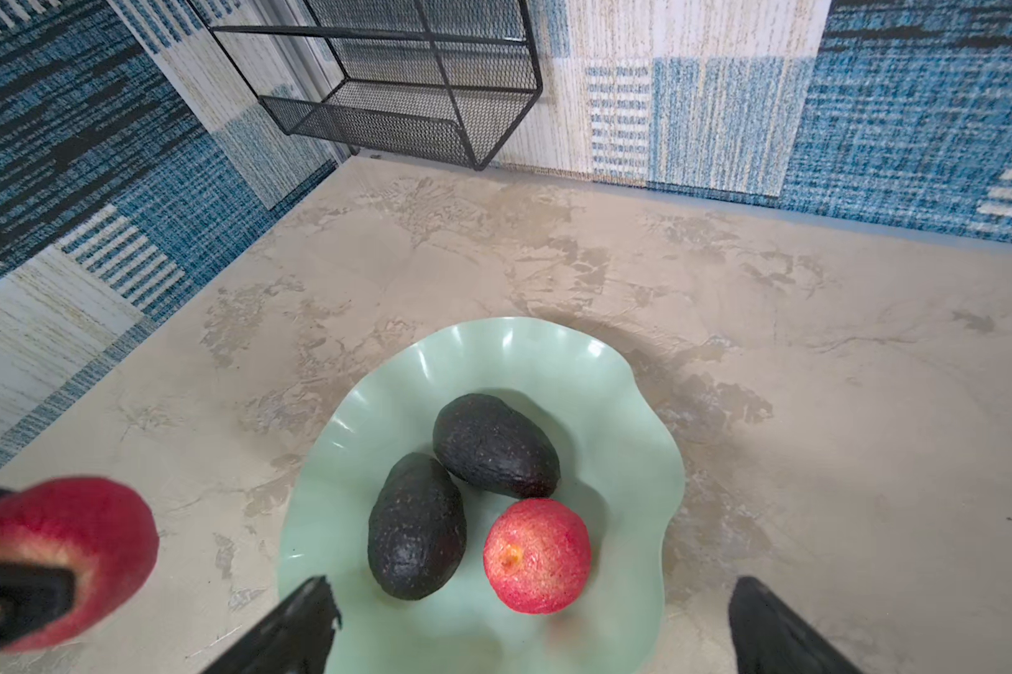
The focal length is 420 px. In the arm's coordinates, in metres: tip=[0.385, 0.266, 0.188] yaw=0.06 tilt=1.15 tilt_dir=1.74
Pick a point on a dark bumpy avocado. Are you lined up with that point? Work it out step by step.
Dark bumpy avocado: at (495, 448)
Where the gripper would land if it went straight down: (586, 663)
Gap right in the picture ≈ -0.048 m
Gap up in the picture ≈ 0.105 m
Picture right, in the arm's axes = (cos(yaw), sin(yaw)) = (cos(0.06), sin(0.06)) = (0.998, 0.060)
Picture up, in the arm's axes = (-sin(yaw), cos(yaw)) = (-0.060, 0.998)
Move = gap right × picture right + gap up × picture up = -0.048 × (0.998, 0.060) + 0.105 × (-0.060, 0.998) = (-0.054, 0.102) m
New position = tip + move = (0.385, 0.266) + (-0.054, 0.102) = (0.331, 0.368) m
Length of the move = √((-0.054)² + 0.102²) = 0.115 m
Lined up (within 0.02 m)? 0.115 ≥ 0.02, so no
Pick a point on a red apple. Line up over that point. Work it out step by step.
Red apple: at (536, 547)
Where the gripper would land if it went straight down: (586, 663)
Gap right in the picture ≈ -0.022 m
Gap up in the picture ≈ 0.047 m
Picture right, in the arm's axes = (cos(yaw), sin(yaw)) = (cos(0.06), sin(0.06)) = (0.998, 0.060)
Picture up, in the arm's axes = (-sin(yaw), cos(yaw)) = (-0.060, 0.998)
Move = gap right × picture right + gap up × picture up = -0.022 × (0.998, 0.060) + 0.047 × (-0.060, 0.998) = (-0.025, 0.046) m
New position = tip + move = (0.385, 0.266) + (-0.025, 0.046) = (0.360, 0.312) m
Length of the move = √((-0.025)² + 0.046²) = 0.052 m
Lined up before the move (within 0.02 m)? 0.052 ≥ 0.02, so no
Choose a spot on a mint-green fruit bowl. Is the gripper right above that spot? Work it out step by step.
Mint-green fruit bowl: at (445, 669)
Where the gripper would land if it went straight down: (586, 663)
Gap right in the picture ≈ -0.077 m
Gap up in the picture ≈ 0.002 m
Picture right, in the arm's axes = (cos(yaw), sin(yaw)) = (cos(0.06), sin(0.06)) = (0.998, 0.060)
Picture up, in the arm's axes = (-sin(yaw), cos(yaw)) = (-0.060, 0.998)
Move = gap right × picture right + gap up × picture up = -0.077 × (0.998, 0.060) + 0.002 × (-0.060, 0.998) = (-0.077, -0.003) m
New position = tip + move = (0.385, 0.266) + (-0.077, -0.003) = (0.308, 0.263) m
Length of the move = √((-0.077)² + (-0.003)²) = 0.077 m
Lined up (within 0.02 m)? 0.077 ≥ 0.02, so no
